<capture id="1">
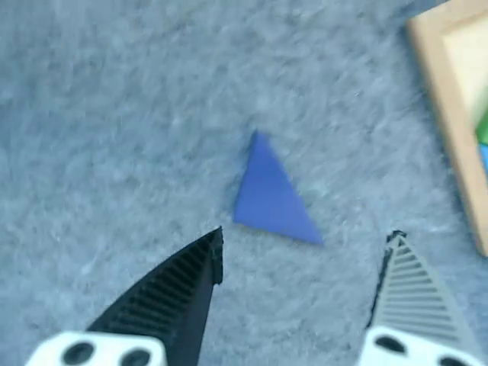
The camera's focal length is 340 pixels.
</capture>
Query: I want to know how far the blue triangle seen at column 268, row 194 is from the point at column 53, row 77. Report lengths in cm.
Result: 11.5 centimeters.
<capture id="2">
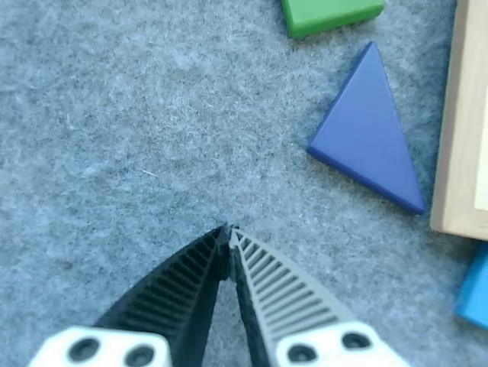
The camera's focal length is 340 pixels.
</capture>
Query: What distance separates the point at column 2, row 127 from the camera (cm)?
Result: 13.9 centimeters.
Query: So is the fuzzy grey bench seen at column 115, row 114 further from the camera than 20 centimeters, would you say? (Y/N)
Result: N.
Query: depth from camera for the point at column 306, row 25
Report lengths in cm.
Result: 12.7 centimeters.
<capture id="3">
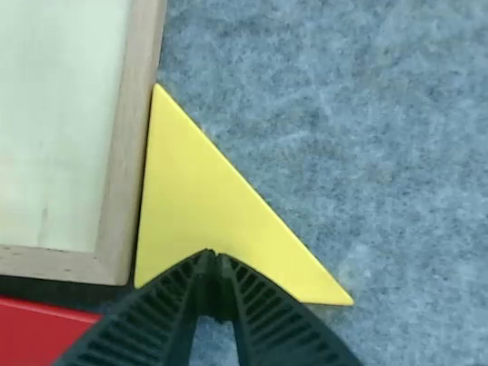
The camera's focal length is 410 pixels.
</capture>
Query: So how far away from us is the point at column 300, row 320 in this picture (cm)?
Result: 9.6 centimeters.
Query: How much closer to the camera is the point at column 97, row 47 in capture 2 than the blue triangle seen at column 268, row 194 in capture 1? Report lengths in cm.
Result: 2.5 centimeters.
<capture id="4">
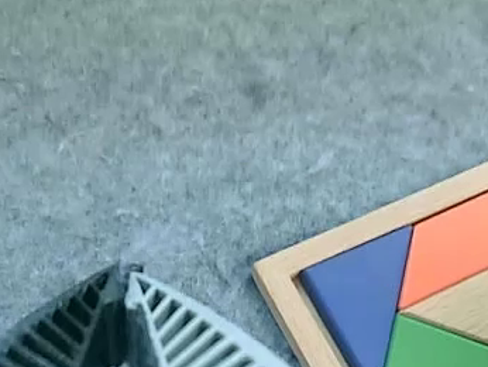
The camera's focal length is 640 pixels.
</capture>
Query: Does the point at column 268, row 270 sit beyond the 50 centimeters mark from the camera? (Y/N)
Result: N.
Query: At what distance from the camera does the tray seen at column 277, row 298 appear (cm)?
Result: 22.8 centimeters.
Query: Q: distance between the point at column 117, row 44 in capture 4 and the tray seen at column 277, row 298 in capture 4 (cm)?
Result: 13.4 centimeters.
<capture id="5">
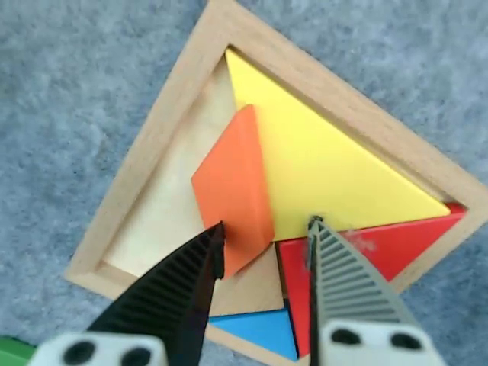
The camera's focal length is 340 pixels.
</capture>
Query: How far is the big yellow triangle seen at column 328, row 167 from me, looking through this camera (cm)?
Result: 11.2 centimeters.
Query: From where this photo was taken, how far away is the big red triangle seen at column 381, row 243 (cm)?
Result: 12.4 centimeters.
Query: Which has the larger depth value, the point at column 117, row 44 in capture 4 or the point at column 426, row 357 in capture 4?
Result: The point at column 117, row 44 in capture 4.
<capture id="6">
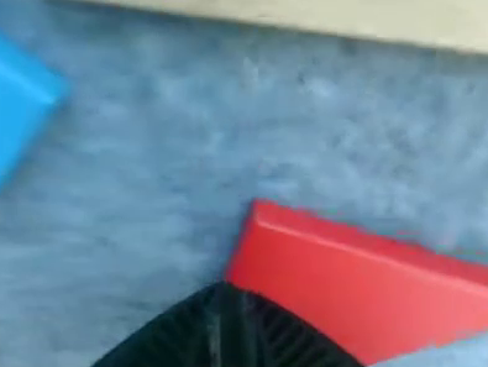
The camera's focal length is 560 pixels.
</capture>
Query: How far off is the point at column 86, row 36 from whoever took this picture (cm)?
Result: 8.7 centimeters.
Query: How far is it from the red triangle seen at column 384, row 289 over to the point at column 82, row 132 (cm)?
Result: 6.6 centimeters.
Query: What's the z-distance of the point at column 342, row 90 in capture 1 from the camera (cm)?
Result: 15.8 centimeters.
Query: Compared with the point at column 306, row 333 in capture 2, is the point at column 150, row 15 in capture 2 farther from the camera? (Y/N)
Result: Y.
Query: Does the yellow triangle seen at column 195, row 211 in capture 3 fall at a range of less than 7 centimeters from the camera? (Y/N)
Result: N.
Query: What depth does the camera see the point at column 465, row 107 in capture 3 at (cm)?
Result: 14.1 centimeters.
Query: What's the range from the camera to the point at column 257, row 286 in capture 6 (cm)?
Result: 11.4 centimeters.
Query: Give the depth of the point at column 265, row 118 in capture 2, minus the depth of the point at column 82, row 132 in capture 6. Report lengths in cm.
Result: 3.6 centimeters.
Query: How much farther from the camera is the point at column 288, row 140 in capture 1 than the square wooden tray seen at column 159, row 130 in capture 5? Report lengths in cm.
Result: 5.8 centimeters.
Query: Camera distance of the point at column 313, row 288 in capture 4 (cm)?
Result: 23.0 centimeters.
